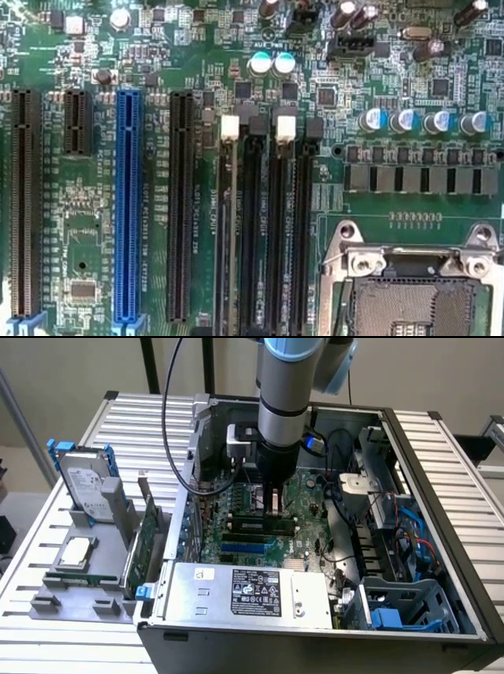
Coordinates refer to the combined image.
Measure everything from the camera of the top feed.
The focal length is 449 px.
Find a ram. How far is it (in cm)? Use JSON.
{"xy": [233, 268], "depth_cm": 18.1}
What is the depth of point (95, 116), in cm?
18.1
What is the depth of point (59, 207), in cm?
18.3
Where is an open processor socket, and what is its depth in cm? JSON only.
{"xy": [408, 326], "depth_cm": 18.2}
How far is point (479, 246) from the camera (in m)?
0.18
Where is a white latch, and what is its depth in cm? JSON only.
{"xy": [228, 131], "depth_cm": 16.3}
